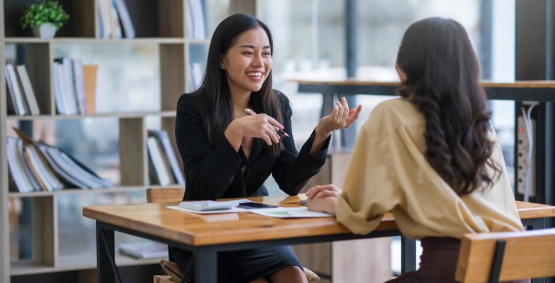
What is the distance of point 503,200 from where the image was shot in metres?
3.55

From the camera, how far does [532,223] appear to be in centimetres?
415

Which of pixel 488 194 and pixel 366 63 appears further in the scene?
pixel 366 63

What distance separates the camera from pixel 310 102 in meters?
9.66

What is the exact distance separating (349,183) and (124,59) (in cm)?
476

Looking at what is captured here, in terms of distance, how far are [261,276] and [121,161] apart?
2.60m

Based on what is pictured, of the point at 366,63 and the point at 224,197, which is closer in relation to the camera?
the point at 224,197

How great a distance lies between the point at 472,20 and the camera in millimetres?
7978

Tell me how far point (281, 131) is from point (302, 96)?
186 inches

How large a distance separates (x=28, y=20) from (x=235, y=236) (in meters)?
3.31

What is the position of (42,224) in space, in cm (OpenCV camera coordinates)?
(-112, 40, 662)

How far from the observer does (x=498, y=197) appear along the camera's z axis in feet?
11.6

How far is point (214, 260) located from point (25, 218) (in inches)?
164

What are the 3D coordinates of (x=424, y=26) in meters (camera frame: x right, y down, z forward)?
(0.36, -0.29, 3.42)

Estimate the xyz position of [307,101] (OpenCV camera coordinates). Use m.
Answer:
(0.21, -0.28, 9.64)

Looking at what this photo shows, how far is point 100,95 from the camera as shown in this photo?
770 centimetres

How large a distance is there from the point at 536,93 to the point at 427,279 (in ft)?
6.45

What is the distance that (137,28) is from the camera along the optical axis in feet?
23.0

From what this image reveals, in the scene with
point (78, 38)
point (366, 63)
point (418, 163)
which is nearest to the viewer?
point (418, 163)

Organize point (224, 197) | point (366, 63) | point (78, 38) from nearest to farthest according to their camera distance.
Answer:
point (224, 197) < point (78, 38) < point (366, 63)

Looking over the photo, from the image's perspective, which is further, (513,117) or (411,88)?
(513,117)

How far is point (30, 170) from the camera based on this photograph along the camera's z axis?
21.0 ft

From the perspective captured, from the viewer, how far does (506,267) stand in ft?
10.4
